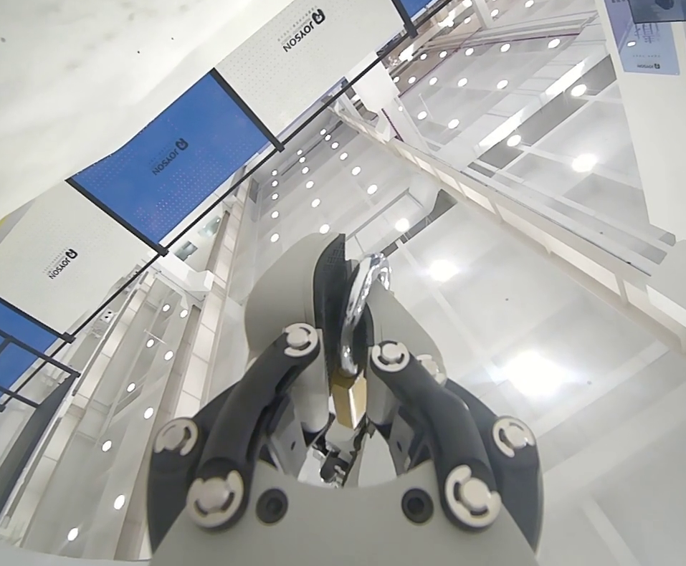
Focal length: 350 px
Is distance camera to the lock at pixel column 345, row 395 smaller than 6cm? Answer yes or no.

No.

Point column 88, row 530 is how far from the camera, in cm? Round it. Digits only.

521

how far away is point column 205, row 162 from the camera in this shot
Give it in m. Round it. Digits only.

2.90

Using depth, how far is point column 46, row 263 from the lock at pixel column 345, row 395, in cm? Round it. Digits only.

420

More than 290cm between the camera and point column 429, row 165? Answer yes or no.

Yes.

